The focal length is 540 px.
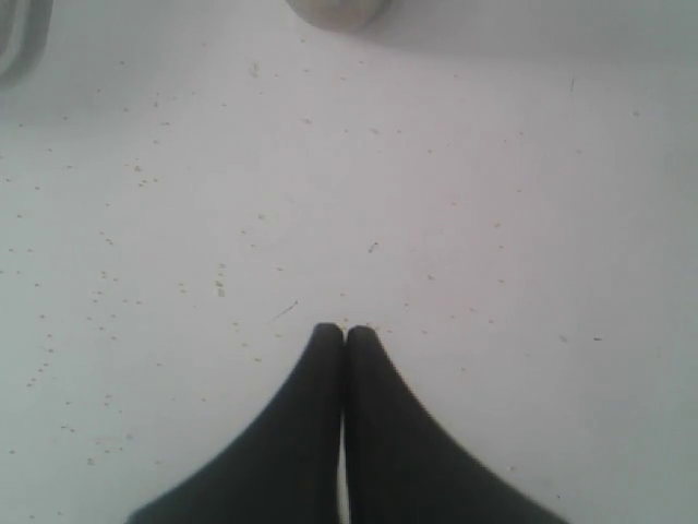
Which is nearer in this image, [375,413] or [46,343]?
[375,413]

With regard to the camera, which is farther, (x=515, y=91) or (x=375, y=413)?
(x=515, y=91)

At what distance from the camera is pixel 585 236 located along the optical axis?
337mm

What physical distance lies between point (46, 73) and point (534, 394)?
1.204ft

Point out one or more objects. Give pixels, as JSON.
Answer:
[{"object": "steel cup", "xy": [339, 12]}]

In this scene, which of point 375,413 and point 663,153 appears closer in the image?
point 375,413

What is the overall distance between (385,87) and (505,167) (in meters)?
0.093

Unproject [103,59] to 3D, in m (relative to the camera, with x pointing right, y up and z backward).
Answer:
(-0.159, 0.116, -0.353)

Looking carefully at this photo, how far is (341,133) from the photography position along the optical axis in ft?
1.137

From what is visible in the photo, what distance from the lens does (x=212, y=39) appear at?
0.355 metres

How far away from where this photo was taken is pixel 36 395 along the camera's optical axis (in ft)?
1.060

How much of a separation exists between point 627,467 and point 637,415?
0.101ft

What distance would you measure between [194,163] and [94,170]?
0.063 meters

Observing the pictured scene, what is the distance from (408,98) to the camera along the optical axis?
35.0cm

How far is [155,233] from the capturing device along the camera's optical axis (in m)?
0.337

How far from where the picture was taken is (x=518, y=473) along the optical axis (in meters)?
0.317

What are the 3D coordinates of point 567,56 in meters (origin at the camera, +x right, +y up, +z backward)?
(0.144, 0.119, -0.354)

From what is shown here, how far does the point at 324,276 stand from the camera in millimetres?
334
